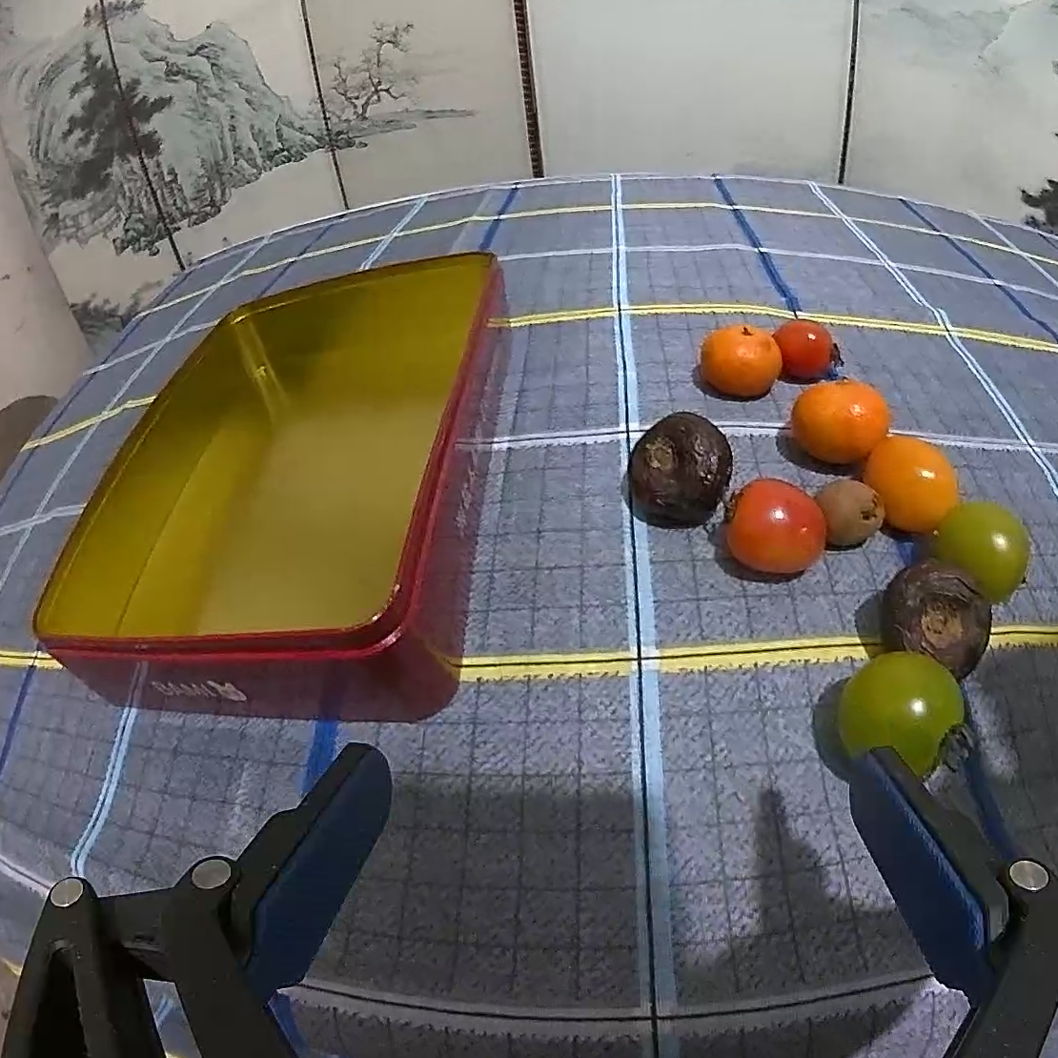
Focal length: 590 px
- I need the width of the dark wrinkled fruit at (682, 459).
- 3.8 cm.
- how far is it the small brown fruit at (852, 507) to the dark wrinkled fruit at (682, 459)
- 6.2 cm.
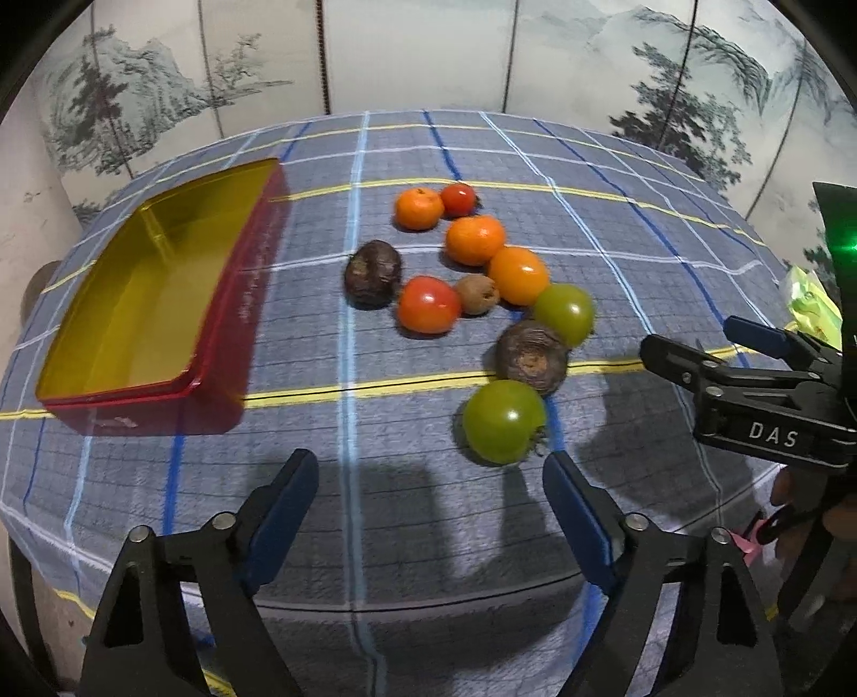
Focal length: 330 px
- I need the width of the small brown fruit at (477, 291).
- 2.2 cm.
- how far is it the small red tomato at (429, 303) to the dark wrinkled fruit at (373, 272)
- 4.1 cm.
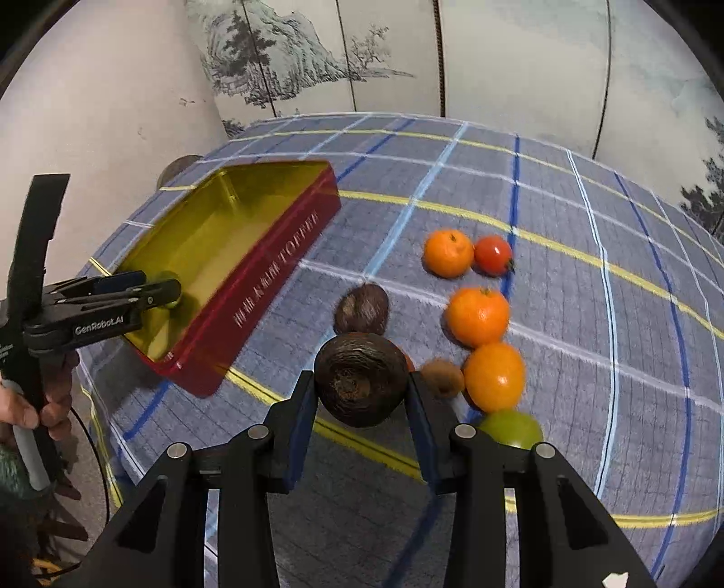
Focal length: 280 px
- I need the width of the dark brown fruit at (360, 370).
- 3.7 cm.
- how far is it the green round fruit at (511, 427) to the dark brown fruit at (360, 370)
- 7.7 cm.
